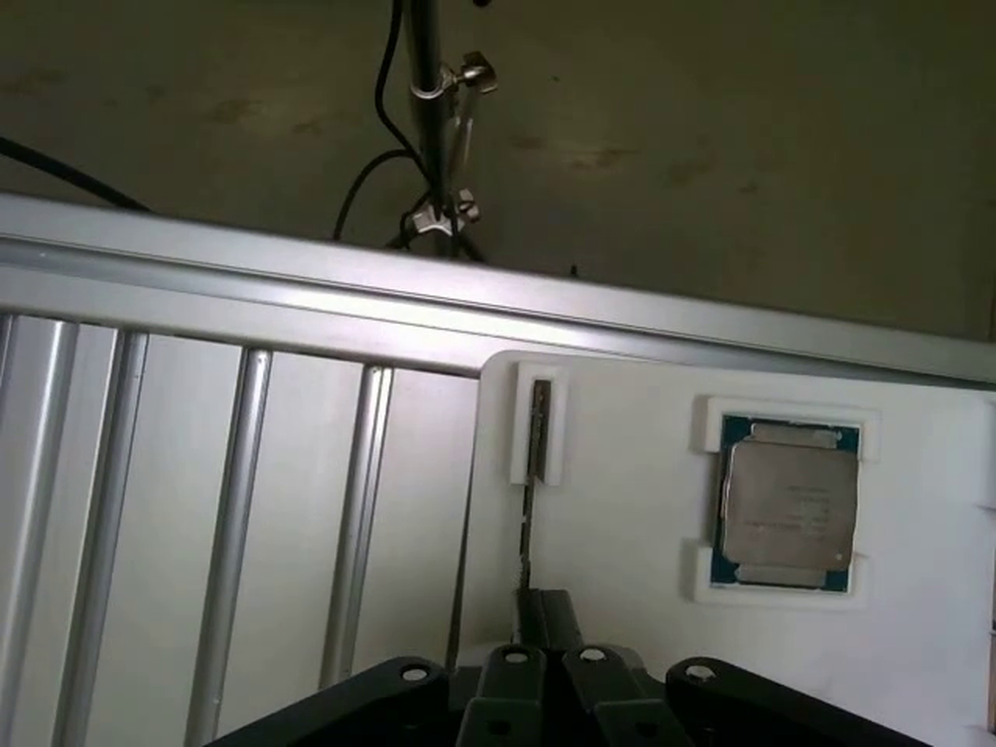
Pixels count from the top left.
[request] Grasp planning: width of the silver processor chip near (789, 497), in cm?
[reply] about 4.2cm
